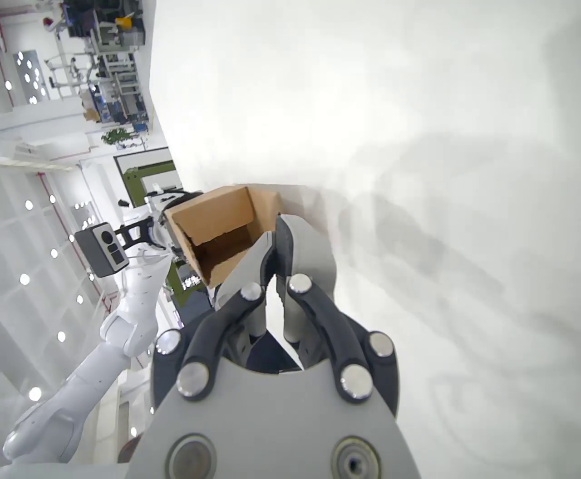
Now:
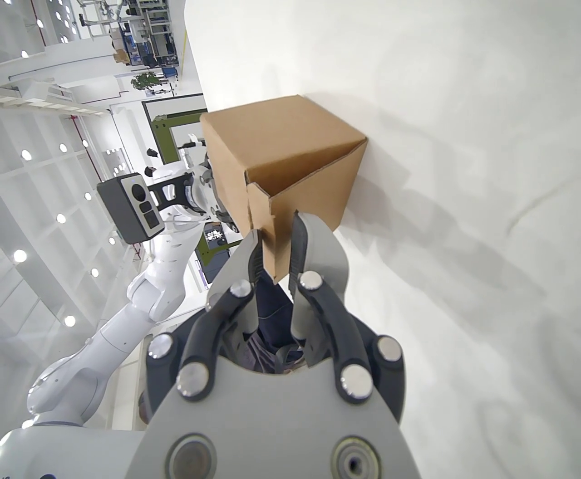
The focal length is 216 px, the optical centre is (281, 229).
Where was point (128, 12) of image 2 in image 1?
[97, 75]
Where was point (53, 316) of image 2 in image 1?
[16, 390]
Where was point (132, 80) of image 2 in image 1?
[103, 136]
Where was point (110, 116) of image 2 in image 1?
[79, 171]
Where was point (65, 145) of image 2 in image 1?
[31, 202]
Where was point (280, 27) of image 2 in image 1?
[211, 108]
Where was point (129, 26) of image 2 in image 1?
[99, 87]
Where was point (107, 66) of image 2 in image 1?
[77, 124]
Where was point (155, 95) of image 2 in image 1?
[126, 148]
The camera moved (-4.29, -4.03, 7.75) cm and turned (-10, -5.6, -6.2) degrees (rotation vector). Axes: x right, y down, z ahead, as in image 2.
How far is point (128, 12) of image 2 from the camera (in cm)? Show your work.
Match in image 1: (97, 75)
Lens distortion: too large to triangulate
Depth: about 363.0 cm
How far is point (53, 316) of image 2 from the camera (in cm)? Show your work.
Match in image 1: (16, 390)
Lens distortion: too large to triangulate
Depth: about 385.8 cm
